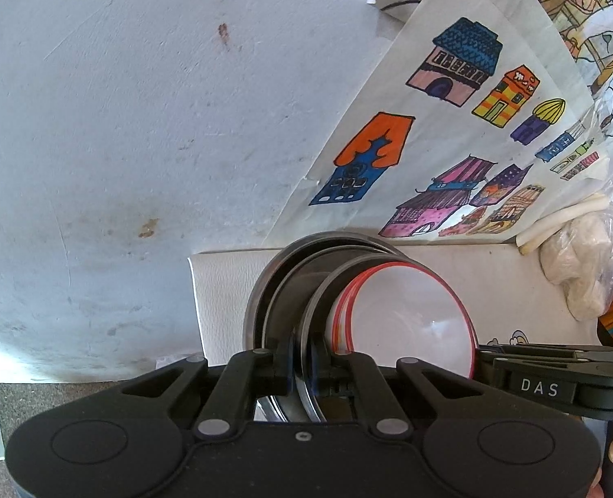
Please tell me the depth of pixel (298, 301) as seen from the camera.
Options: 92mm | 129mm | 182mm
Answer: 182mm
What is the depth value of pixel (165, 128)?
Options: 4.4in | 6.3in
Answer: 4.4in
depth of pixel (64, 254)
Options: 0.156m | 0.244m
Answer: 0.156m
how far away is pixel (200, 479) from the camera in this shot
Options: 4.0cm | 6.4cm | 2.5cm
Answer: 4.0cm
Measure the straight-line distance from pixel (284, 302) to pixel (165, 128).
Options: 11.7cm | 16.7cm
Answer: 11.7cm
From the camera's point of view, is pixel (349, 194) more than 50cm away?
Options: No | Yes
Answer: No
